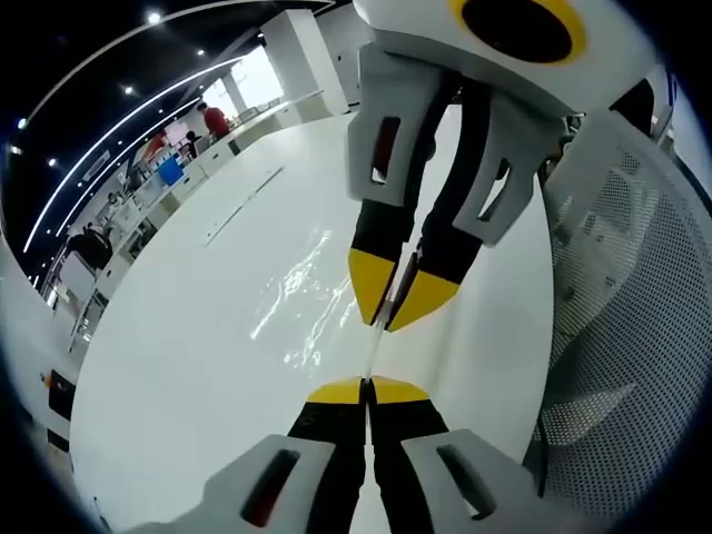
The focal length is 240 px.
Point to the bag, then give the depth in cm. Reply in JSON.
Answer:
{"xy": [306, 295], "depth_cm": 27.0}

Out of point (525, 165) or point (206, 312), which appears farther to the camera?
point (206, 312)

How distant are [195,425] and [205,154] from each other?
258.3 cm

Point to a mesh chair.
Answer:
[634, 334]

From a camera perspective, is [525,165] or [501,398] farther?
[501,398]

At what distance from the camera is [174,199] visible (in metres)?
1.756

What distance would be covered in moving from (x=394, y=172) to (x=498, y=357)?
0.169 m

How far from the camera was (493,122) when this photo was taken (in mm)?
74

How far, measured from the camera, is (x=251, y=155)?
86.7cm

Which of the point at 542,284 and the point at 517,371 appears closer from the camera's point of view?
the point at 517,371

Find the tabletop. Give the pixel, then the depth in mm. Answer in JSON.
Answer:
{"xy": [200, 367], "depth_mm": 240}

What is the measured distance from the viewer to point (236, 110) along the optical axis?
4518 mm

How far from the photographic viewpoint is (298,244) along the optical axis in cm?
33.7

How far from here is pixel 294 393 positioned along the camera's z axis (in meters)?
0.196

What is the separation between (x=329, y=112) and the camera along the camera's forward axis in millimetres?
3549

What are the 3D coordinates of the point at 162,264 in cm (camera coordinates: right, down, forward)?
(-56.1, -1.3, 48.9)

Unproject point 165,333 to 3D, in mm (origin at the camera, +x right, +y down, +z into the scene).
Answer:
(-356, 117, 304)

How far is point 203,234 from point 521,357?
651 mm

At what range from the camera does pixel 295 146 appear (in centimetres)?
71.0

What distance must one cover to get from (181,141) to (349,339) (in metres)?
5.473
